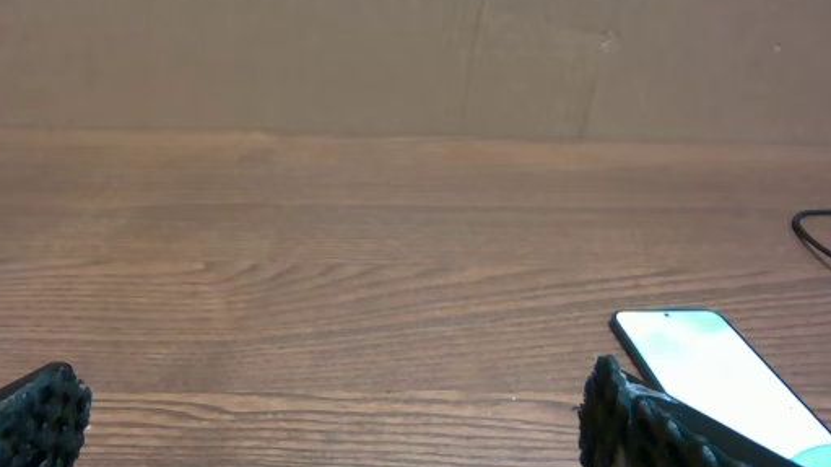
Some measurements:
Q1. distance gripper fingertips→the phone (centimetres)?
A1. 32.5

